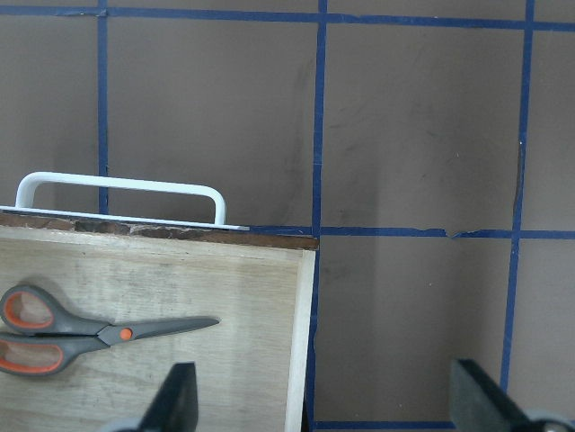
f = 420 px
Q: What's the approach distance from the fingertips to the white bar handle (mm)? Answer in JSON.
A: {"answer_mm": 180}
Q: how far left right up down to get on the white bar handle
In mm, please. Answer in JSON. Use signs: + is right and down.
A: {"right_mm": -218, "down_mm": -71}
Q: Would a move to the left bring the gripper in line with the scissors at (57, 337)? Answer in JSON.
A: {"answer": true}
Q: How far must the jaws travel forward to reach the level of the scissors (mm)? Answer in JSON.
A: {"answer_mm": 195}
